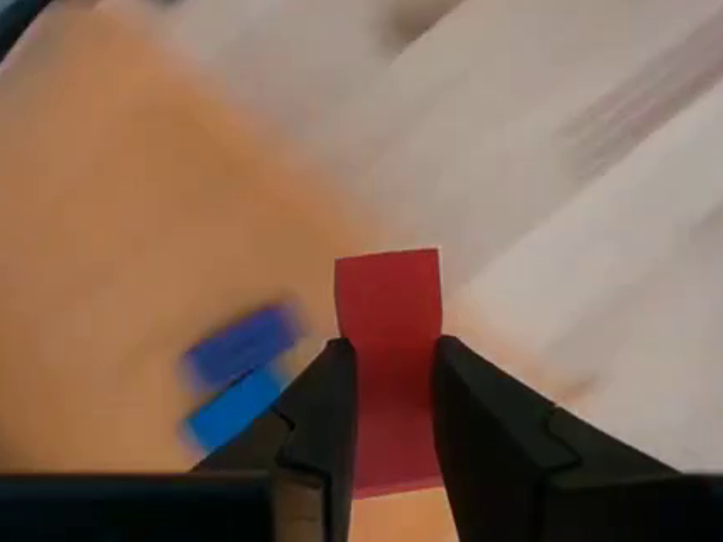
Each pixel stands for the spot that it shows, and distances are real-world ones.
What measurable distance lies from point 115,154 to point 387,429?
175mm

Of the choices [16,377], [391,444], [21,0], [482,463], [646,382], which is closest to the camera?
[482,463]

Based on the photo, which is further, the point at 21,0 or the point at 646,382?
the point at 646,382

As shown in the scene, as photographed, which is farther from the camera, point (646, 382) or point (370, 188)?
point (646, 382)

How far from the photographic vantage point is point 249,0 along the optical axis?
216mm

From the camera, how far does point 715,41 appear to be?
0.234 m

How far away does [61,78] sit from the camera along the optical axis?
212mm

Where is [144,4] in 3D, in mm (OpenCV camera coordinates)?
(-86, -106, 212)

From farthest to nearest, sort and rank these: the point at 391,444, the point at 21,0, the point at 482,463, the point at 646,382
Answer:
the point at 646,382, the point at 21,0, the point at 391,444, the point at 482,463

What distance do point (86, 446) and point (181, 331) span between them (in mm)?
66

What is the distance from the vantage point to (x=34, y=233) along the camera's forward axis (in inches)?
8.65

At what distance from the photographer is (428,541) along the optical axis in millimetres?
254

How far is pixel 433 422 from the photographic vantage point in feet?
0.328

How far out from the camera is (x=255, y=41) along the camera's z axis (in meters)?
0.218

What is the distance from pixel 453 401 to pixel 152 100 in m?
0.186

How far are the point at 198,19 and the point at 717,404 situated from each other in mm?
283

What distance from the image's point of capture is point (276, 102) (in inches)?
8.74

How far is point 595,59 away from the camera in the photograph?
231mm

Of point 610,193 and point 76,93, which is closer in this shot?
point 76,93

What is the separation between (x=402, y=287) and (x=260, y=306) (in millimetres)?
142

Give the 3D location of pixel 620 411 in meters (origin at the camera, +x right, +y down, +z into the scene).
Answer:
(0.117, 0.064, 0.254)

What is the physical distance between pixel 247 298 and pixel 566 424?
0.178 meters

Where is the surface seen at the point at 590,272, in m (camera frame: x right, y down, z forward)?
(0.100, 0.001, 0.244)
